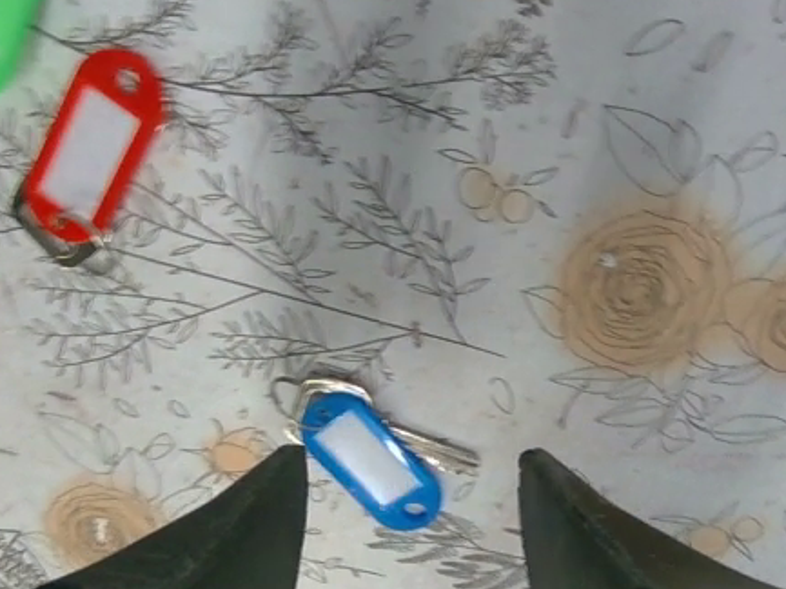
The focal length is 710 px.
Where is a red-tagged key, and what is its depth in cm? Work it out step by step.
Position in the image: (111, 111)
Endpoints: (51, 234), (140, 55)
Size in the image = √((140 - 51)² + (234 - 55)²) = 200 px
Physical size ≈ 4.9 cm
Distance from the camera = focal length × physical size / size in the image = 710 × 4.9 / 200 = 17.4 cm
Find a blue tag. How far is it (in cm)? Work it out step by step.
Position in the image: (345, 433)
Endpoints: (311, 401), (430, 521)
Size in the image = √((430 - 311)² + (521 - 401)²) = 169 px
Physical size ≈ 4.8 cm
Distance from the camera = focal length × physical size / size in the image = 710 × 4.8 / 169 = 20.2 cm
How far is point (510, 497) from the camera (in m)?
0.200
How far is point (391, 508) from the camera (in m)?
0.203
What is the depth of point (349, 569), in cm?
21.5
